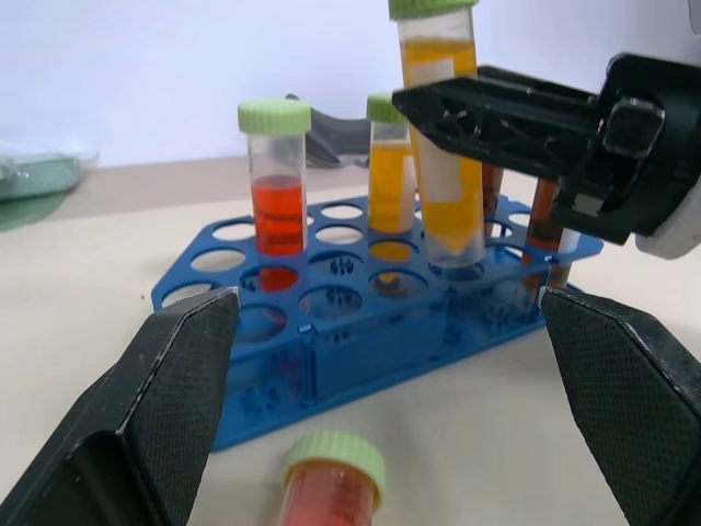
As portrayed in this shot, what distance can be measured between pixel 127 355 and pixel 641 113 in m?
0.138

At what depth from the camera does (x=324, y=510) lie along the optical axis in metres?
0.128

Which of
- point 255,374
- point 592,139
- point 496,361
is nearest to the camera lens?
point 592,139

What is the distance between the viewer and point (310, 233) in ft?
0.839

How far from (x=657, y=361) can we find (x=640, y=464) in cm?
1.7

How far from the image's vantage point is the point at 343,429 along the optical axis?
0.185 meters

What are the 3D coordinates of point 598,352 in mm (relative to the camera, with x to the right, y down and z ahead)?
(45, 16, 78)

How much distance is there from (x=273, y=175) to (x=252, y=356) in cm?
9.2

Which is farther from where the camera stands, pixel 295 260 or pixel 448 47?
pixel 295 260

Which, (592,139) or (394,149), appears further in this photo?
(394,149)

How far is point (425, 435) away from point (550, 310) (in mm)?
104

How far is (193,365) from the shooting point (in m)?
0.074

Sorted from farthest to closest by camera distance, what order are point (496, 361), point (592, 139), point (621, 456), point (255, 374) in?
point (496, 361) → point (255, 374) → point (592, 139) → point (621, 456)

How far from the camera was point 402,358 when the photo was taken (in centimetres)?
20.7

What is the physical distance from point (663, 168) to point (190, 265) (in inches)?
7.94

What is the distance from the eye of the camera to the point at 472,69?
0.530ft

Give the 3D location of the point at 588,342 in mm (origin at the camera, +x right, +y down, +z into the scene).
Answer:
(45, 15, 81)

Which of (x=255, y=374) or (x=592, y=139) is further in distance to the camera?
(x=255, y=374)

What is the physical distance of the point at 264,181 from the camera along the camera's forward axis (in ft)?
0.704

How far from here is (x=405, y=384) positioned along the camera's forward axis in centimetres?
21.1

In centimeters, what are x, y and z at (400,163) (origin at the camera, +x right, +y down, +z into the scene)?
(2.8, -5.6, 24.2)

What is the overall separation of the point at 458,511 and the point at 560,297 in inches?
3.79

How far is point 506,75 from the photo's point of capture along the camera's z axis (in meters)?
0.174
